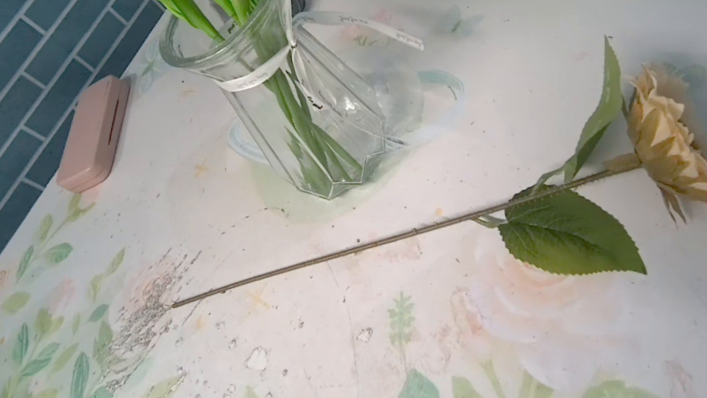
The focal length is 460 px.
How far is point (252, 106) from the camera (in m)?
0.335
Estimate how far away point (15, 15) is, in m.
0.634
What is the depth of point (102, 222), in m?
0.563
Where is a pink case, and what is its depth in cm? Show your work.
Position in the image: (102, 105)
Edge pixels: (78, 192), (111, 76)
Size in the image = √((111 − 78)² + (192 − 76)²) = 121 px
Physical size ≈ 16.0 cm
Depth = focal length × physical size / size in the image = 460 × 16.0 / 121 = 60.8 cm
